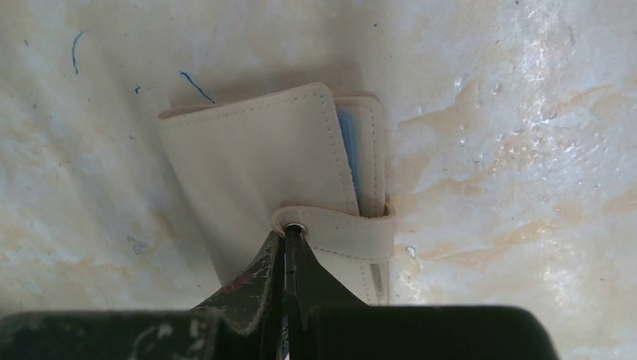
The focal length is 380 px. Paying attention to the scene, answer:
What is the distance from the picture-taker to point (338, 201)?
0.141 meters

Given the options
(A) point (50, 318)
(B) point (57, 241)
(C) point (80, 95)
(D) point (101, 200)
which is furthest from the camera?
(B) point (57, 241)

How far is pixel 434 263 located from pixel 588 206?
5.8 centimetres

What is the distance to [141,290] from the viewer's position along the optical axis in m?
0.216

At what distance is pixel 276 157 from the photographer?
0.442 ft

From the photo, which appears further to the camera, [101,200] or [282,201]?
[101,200]

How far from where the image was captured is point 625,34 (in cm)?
10.7

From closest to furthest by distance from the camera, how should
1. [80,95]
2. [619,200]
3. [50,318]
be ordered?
[50,318] → [619,200] → [80,95]

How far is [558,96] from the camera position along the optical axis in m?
0.118

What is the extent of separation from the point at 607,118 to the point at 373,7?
0.255 feet

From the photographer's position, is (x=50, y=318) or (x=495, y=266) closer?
(x=50, y=318)

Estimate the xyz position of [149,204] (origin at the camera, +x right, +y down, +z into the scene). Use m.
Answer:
(-0.081, 0.012, 0.178)

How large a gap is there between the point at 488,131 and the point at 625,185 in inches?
1.86

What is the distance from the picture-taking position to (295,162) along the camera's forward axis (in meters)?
0.135

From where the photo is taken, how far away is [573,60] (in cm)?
11.2

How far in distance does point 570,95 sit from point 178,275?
0.618ft

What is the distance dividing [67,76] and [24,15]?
0.083 ft

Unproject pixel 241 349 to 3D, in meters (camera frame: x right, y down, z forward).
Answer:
(-0.009, 0.021, 0.046)

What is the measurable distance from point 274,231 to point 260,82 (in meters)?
0.054

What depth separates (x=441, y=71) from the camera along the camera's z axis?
4.75 inches

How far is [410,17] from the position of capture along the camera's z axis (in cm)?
11.4

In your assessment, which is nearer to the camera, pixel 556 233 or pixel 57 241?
pixel 556 233

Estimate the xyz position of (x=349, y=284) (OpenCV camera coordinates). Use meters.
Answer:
(0.012, 0.043, 0.159)
